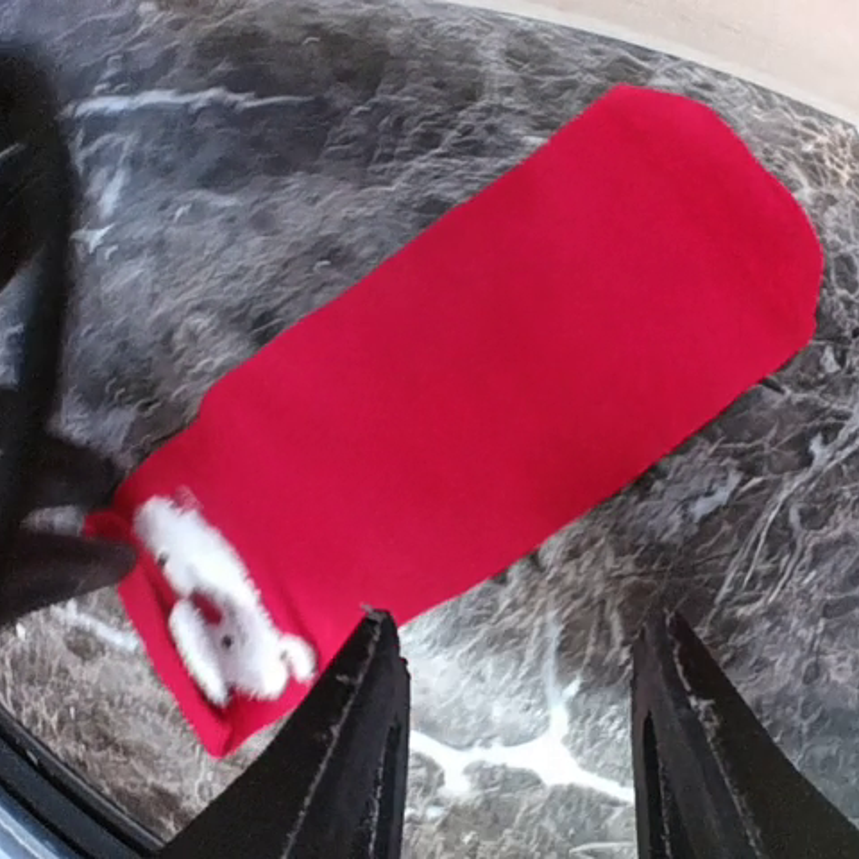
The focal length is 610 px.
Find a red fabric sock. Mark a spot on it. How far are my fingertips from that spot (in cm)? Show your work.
Where the fingertips would meet: at (523, 649), depth ≈ 8.1 cm
Red fabric sock: at (587, 312), depth ≈ 14.5 cm
Ahead = object depth - fingertip depth = 14.5 - 8.1 = 6.4 cm
Right of the fingertips ≈ 1.6 cm
Down from the fingertips ≈ -5.9 cm
Distance = √(ahead² + right² + down²) = √(6.4² + 1.6² + (-5.9)²) = 8.9 cm
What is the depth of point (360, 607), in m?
0.15
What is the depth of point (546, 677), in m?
0.15
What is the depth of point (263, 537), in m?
0.15
